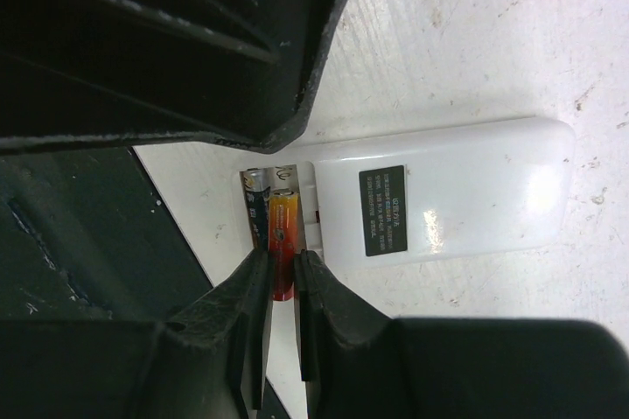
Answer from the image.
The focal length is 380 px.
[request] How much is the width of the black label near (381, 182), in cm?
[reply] 1.7
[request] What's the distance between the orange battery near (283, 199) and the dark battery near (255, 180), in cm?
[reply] 1.7
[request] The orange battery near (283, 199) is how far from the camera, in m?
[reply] 0.135
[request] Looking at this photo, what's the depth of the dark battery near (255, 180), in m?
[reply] 0.146
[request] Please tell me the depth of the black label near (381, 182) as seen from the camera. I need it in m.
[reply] 0.143
